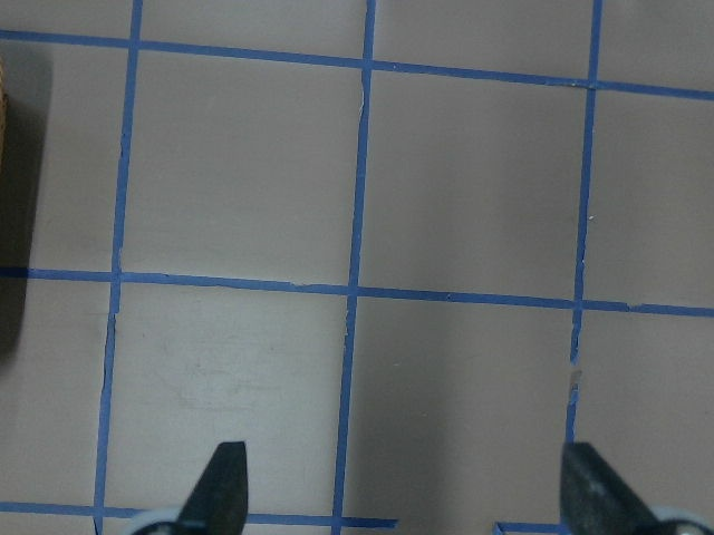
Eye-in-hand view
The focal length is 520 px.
Would the surface at (155,215) be more than 80 centimetres from the camera in this shot? True or false? Answer: False
Would the surface at (302,293) be more than 100 centimetres from the camera in this shot? True or false? Answer: False
Would the surface at (382,436) be more than 70 centimetres from the camera in this shot? True or false? Answer: False
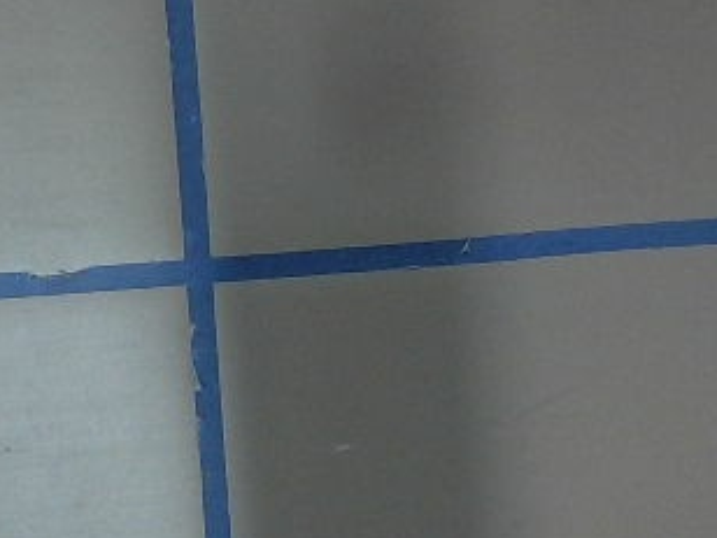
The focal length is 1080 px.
Would the surface at (552,324) be more than 20 centimetres from the camera in this shot? True or false? Answer: True
Would the surface at (592,401) be more than 58 centimetres from the camera in this shot? True or false? Answer: False
Would the surface at (357,112) be more than 17 centimetres from the camera in this shot? True or false? Answer: True
